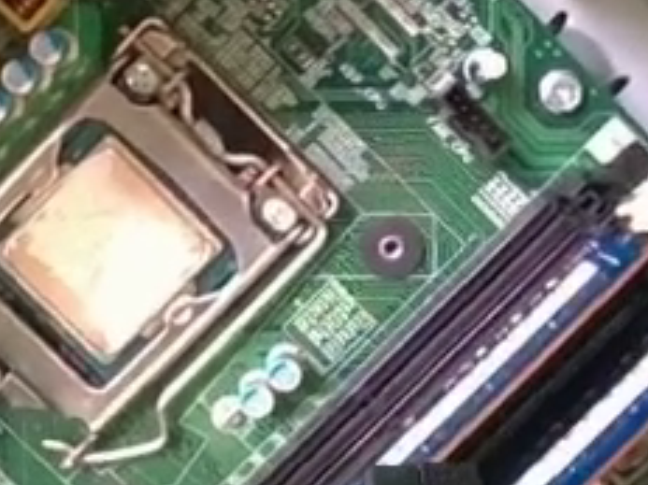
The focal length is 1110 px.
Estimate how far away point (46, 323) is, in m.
0.21
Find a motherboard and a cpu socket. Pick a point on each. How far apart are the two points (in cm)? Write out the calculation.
Motherboard: pixel (29, 172), depth ≈ 20.5 cm
Cpu socket: pixel (158, 220), depth ≈ 20.6 cm
Gap across the image ≈ 2.5 cm
Depth gap = 20.6 − 20.5 = 0.1 cm
Total distance = √(gap across the image² + depth gap²) = √(2.5² + 0.1²) = 2.5 cm
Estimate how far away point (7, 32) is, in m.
0.20
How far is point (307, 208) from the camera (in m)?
0.21
